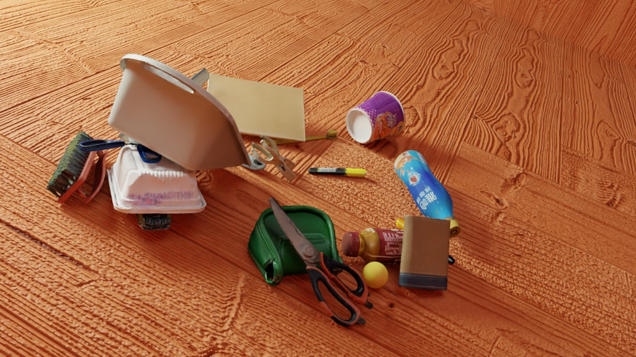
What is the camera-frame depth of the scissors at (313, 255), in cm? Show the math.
Opposite edges: (273, 198), (340, 324)
Real size across the line of sight: about 21.0 cm
Apparent size = sqrt((340 - 273)^2 + (324 - 198)^2) = 143 px
Focal length: about 570 px
Distance from the camera = focal length * real size / apparent size = 570 * 21.0 / 143 = 83.7 cm
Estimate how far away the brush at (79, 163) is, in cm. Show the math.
Opposite edges: (91, 138), (57, 200)
Real size across the line of sight: about 11.3 cm
Apparent size = sqrt((91 - 57)^2 + (200 - 138)^2) = 71 px
Distance from the camera = focal length * real size / apparent size = 570 * 11.3 / 71 = 90.7 cm
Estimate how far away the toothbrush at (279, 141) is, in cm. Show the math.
Opposite edges: (274, 142), (337, 133)
Real size across the line of sight: about 13.5 cm
Apparent size = sqrt((337 - 274)^2 + (142 - 133)^2) = 64 px
Distance from the camera = focal length * real size / apparent size = 570 * 13.5 / 64 = 120.2 cm
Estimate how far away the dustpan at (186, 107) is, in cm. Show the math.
Opposite edges: (117, 90), (249, 162)
Real size across the line of sight: about 24.3 cm
Apparent size = sqrt((249 - 117)^2 + (162 - 90)^2) = 150 px
Distance from the camera = focal length * real size / apparent size = 570 * 24.3 / 150 = 92.3 cm
